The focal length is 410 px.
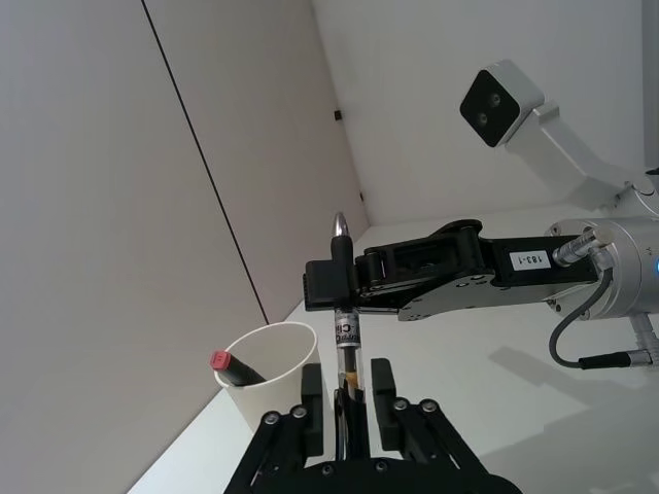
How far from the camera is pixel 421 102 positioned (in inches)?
30.84

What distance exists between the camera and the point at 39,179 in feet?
1.165

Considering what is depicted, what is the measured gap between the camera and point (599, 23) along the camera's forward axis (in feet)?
2.094

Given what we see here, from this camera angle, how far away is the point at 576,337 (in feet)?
1.390

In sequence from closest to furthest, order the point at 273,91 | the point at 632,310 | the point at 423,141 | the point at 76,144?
1. the point at 632,310
2. the point at 76,144
3. the point at 273,91
4. the point at 423,141

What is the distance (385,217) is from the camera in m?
0.908

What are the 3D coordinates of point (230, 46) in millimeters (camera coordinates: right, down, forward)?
(-147, -283, 588)

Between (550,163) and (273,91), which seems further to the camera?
(273,91)

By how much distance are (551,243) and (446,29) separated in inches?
25.05

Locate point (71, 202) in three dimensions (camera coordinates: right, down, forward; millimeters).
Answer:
(-243, -36, 377)

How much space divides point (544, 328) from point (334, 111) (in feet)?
1.926

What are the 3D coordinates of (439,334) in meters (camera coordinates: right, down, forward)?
(0.131, 0.114, 0.492)

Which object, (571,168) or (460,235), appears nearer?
(460,235)

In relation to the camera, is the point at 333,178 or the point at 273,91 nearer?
the point at 273,91

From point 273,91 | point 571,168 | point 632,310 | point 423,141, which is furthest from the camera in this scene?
point 423,141

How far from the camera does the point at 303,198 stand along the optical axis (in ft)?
2.362

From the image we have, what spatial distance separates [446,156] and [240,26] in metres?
0.445

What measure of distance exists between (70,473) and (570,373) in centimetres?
46.3

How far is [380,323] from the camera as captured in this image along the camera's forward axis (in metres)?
0.555

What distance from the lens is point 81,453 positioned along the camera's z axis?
361mm

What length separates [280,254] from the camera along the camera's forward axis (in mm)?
651

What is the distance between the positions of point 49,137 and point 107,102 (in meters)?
0.077

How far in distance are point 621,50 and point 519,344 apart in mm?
531
